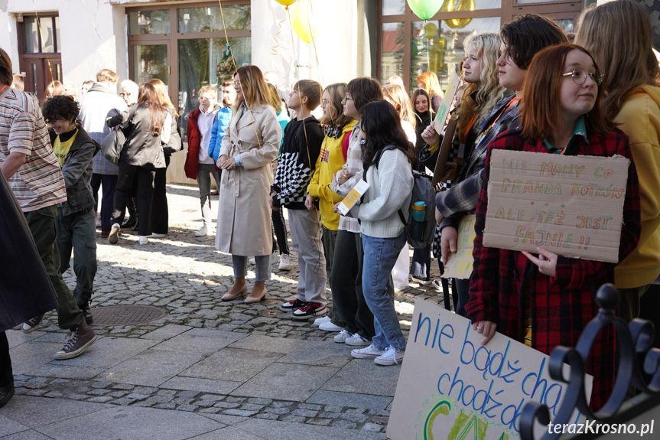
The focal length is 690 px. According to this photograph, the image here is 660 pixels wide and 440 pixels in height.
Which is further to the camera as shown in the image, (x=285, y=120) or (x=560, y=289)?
(x=285, y=120)

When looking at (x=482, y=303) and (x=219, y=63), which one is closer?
(x=482, y=303)

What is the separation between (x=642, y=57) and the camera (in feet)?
8.89

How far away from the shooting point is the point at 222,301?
254 inches

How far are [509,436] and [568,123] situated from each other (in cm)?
115

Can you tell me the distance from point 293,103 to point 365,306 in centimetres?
198

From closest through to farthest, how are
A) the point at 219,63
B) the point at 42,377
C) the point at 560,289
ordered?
the point at 560,289, the point at 42,377, the point at 219,63

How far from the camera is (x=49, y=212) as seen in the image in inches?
190

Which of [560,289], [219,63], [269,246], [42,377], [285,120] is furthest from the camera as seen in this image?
[219,63]

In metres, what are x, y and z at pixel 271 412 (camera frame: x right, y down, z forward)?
(-0.33, 1.09, 3.92)

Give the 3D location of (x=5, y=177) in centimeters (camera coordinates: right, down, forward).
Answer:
(-204, -27, 436)

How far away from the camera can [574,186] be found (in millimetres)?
2295

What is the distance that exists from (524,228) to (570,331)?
0.39 metres

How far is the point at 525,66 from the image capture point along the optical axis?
291 centimetres

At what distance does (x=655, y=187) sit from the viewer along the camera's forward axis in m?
2.56

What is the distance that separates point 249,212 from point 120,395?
93.6 inches

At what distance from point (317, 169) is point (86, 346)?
2.18 meters

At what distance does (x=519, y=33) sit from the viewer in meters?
2.89

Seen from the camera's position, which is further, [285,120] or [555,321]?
[285,120]

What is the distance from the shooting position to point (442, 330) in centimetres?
275

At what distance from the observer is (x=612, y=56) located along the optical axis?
2.71 meters

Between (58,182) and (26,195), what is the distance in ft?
0.78

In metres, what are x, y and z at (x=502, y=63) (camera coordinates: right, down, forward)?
(0.74, -0.67, 2.97)
